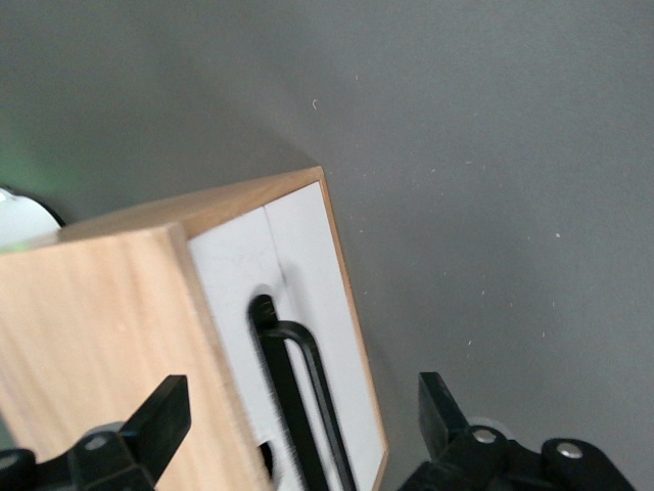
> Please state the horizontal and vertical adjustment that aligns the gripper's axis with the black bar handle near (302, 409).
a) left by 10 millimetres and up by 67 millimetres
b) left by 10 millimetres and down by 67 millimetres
b) left by 10 millimetres and down by 67 millimetres
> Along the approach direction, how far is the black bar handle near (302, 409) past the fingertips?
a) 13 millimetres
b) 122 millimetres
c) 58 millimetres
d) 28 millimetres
b) 122 millimetres
